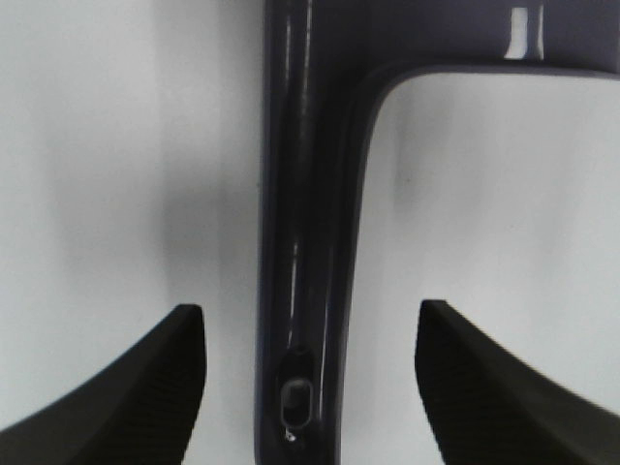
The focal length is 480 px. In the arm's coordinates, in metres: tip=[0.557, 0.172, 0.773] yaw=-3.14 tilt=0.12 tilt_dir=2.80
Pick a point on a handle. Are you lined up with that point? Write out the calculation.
Handle: pixel (304, 241)
Where the gripper would land: (291, 250)
Gap right in the image: about 0.004 m
Gap up in the image: about 0.003 m
Image right, in the arm's axes = (cos(yaw), sin(yaw)) = (cos(-3.14), sin(-3.14)) = (-1.000, -0.002)
Image up, in the arm's axes = (-sin(yaw), cos(yaw)) = (0.002, -1.000)
Move = gap right * image right + gap up * image up = 0.004 * (-1.000, -0.002) + 0.003 * (0.002, -1.000) = (-0.004, -0.003) m
New position = tip + move = (0.557, 0.172) + (-0.004, -0.003) = (0.553, 0.169) m
Distance to move = sqrt((-0.004)^2 + (-0.003)^2) = 0.005 m
Lined up (within 0.02 m)? 0.005 < 0.02, so yes
